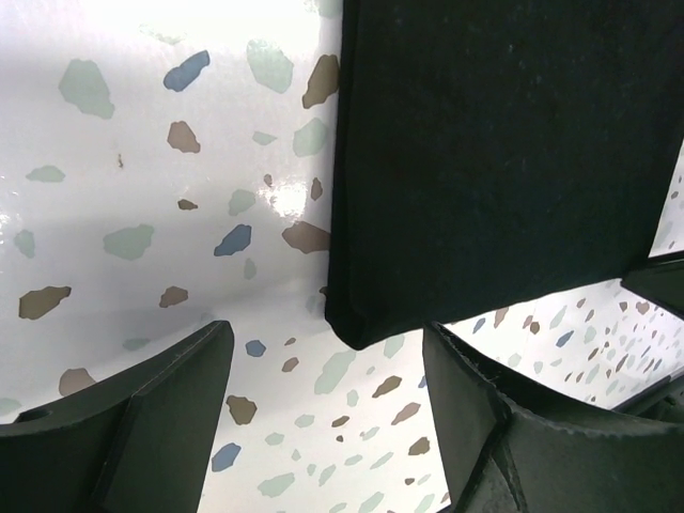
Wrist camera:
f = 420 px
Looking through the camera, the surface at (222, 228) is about 148 millimetres away.
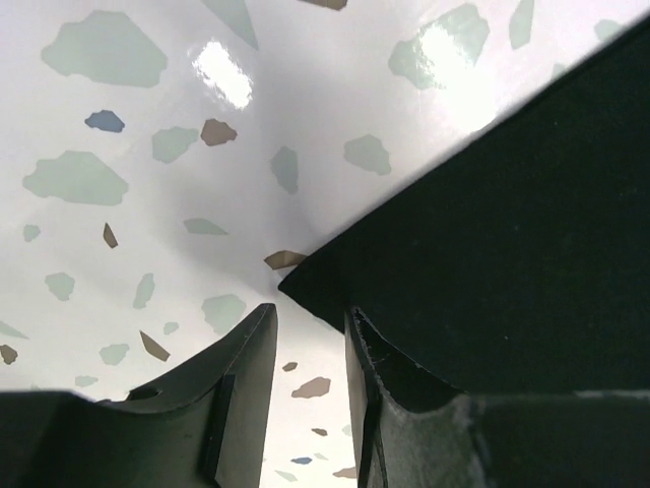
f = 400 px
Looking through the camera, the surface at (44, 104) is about 120 millimetres away.
